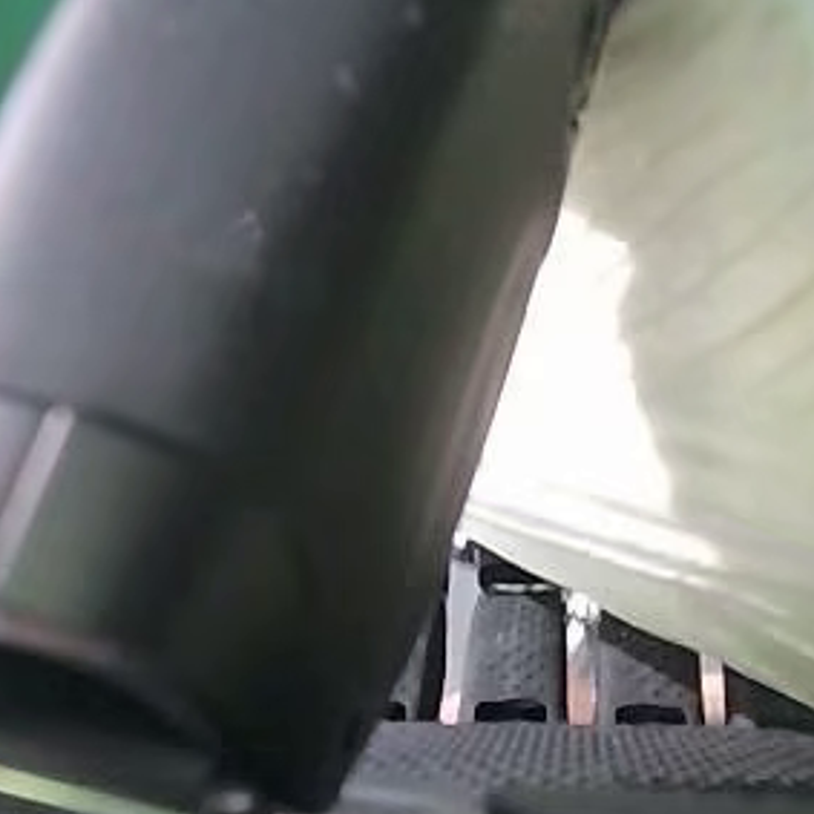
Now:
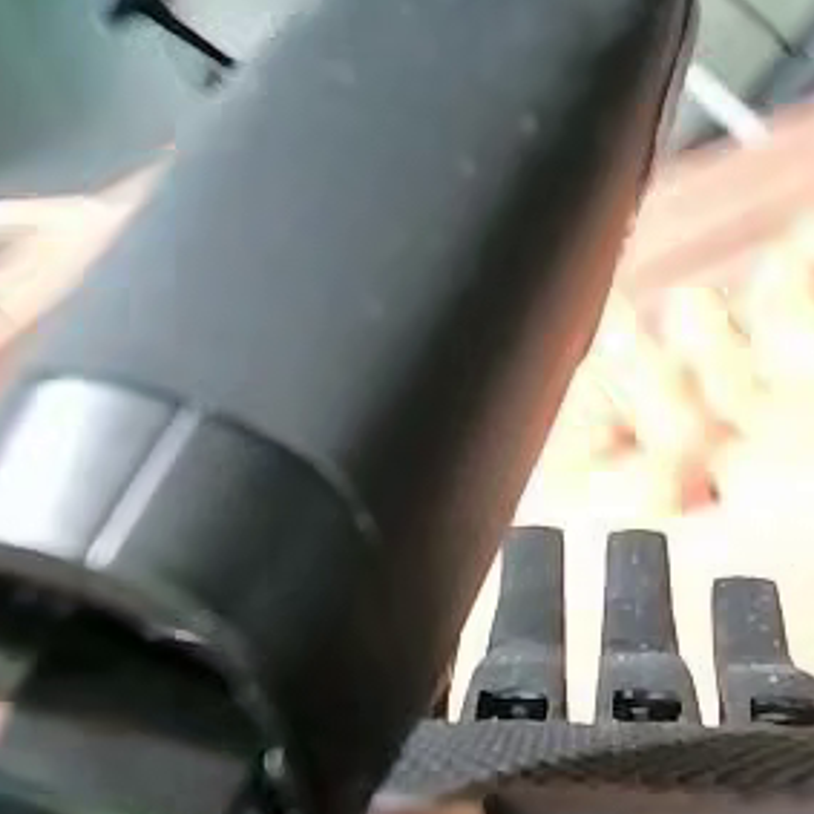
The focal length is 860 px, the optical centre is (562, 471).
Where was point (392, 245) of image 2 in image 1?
moved
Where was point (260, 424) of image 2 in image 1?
moved
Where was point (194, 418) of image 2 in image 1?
moved
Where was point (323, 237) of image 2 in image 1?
moved
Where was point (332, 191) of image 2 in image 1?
moved
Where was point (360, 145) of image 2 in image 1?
moved
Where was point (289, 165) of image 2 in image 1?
moved
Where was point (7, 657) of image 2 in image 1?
on the gripper
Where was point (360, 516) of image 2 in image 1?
on the gripper
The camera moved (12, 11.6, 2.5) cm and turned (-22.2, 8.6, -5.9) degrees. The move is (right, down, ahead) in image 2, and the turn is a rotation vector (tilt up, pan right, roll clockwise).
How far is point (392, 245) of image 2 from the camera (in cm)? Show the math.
Match in image 1: it moved, so can't triangulate
Depth by eye ≈ 6.1 cm
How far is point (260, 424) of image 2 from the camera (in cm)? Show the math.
Match in image 1: it moved, so can't triangulate
Depth by eye ≈ 5.3 cm
